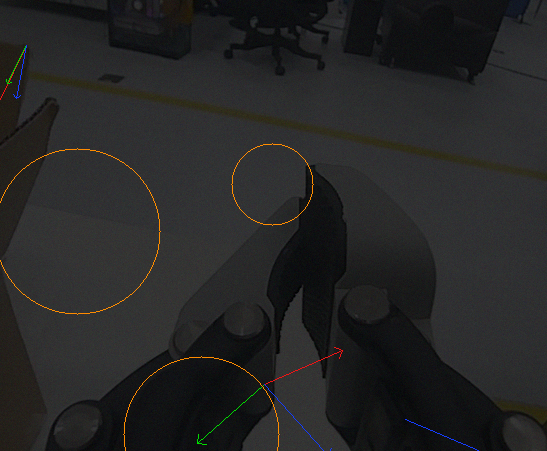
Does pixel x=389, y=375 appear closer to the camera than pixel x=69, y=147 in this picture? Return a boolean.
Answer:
True
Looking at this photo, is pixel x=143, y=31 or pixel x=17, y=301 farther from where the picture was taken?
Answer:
Pixel x=143, y=31.
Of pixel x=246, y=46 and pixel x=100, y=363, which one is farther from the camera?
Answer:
Pixel x=246, y=46.
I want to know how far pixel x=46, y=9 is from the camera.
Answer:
3.29 m.
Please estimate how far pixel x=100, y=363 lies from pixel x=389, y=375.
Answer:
0.37 m.
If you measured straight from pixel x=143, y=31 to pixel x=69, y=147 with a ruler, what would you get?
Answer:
1.28 m.
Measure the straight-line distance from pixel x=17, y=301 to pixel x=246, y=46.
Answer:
2.83 m.
